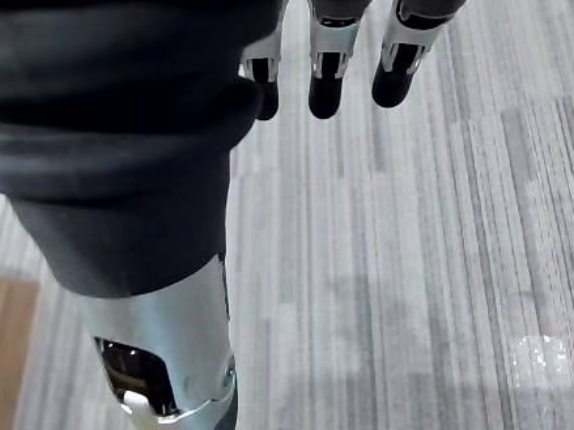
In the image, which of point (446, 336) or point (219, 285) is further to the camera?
point (446, 336)

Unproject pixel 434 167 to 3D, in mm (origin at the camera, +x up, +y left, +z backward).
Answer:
(77, -238, -653)

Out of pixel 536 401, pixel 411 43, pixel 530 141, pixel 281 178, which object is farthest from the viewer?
pixel 281 178

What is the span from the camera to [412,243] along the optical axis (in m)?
0.638

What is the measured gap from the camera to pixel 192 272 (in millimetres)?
66

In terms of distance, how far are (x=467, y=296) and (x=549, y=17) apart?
18.06 inches

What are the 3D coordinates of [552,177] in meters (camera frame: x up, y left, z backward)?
(0.054, -0.373, -0.579)

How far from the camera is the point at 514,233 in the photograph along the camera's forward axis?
1.893 feet

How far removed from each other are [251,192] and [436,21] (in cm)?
72.3

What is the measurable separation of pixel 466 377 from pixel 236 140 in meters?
0.606

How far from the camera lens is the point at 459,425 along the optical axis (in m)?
0.554

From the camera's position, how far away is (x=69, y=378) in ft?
3.287

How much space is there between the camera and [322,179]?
0.753 metres

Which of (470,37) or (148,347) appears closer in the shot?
(148,347)

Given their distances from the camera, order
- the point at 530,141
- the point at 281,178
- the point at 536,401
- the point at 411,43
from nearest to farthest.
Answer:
the point at 411,43 < the point at 536,401 < the point at 530,141 < the point at 281,178

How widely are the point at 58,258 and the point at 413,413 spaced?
629 millimetres

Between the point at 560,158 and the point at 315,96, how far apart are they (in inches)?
21.60

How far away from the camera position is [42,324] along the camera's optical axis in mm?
1127

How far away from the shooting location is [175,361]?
7.1 centimetres

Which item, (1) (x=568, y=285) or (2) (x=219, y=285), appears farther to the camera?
(1) (x=568, y=285)

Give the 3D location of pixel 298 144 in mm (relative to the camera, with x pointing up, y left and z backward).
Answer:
(144, -24, -803)

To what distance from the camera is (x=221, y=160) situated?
63 mm

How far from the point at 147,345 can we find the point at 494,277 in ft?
1.970
